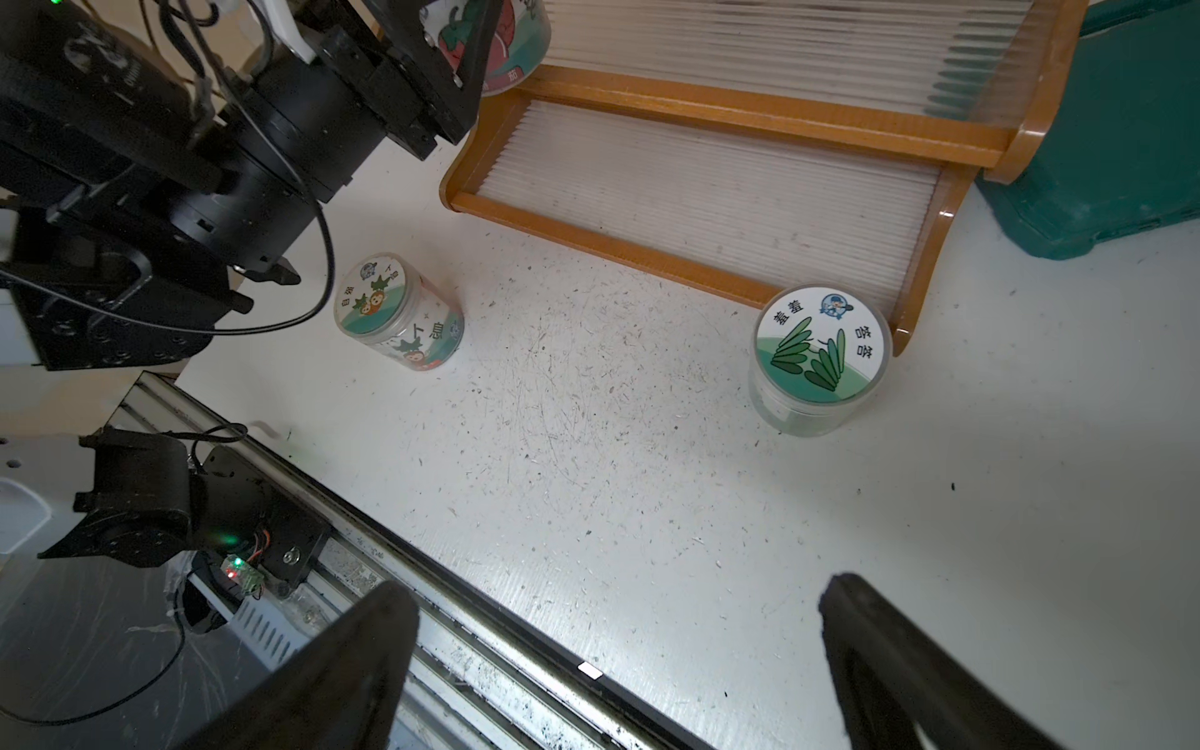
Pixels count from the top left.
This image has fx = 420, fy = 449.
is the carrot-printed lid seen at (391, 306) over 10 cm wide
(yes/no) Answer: no
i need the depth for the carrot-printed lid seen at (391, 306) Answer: That's 38.1 cm.
